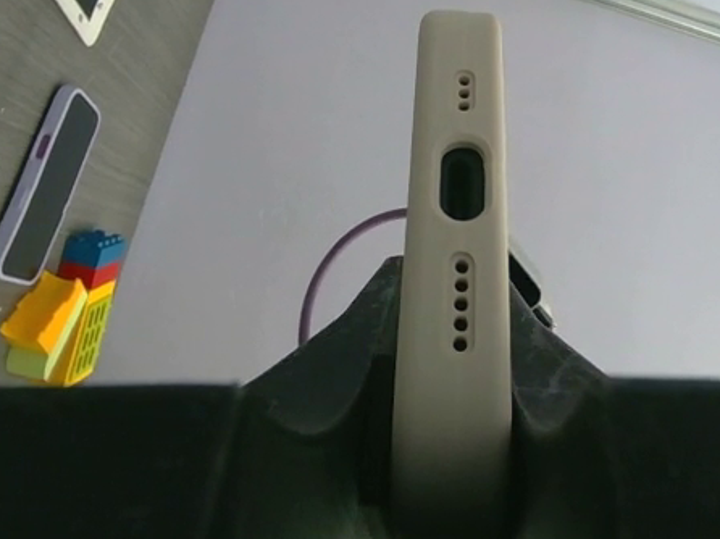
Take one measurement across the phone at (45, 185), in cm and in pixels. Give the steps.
Physical size ≈ 15.2 cm
Edge pixels: (5, 280), (84, 95)
Apparent size = sqrt((84 - 5)^2 + (280 - 95)^2) = 201 px
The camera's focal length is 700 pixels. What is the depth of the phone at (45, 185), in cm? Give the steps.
Depth = focal length * physical size / apparent size = 700 * 15.2 / 201 = 52.9 cm
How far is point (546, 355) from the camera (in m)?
0.089
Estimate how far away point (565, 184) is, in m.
0.950
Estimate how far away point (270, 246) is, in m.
0.871
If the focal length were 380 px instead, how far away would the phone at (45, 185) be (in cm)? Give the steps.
Depth = focal length * physical size / apparent size = 380 * 15.2 / 201 = 28.7 cm
